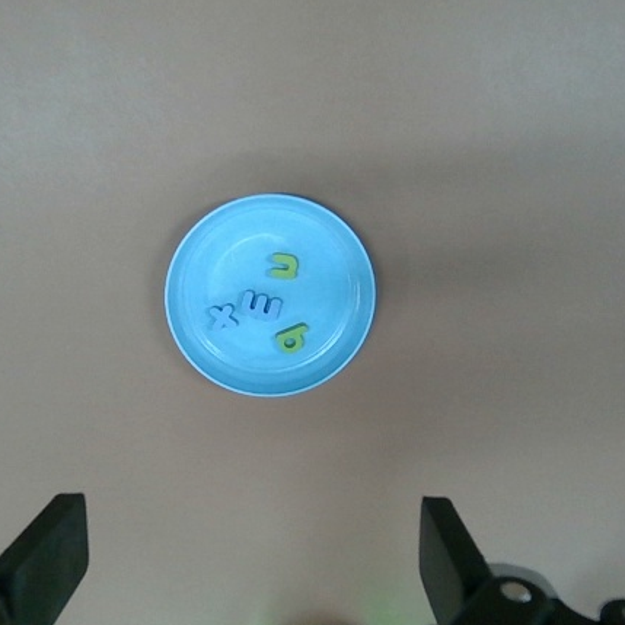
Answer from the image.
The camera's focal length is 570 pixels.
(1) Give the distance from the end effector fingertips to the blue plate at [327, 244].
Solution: 0.407 meters.
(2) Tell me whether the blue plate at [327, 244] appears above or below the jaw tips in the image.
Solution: Above.
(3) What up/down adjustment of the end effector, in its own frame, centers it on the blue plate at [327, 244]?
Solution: 0.097 meters up.
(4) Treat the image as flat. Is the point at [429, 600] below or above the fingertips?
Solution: Below.
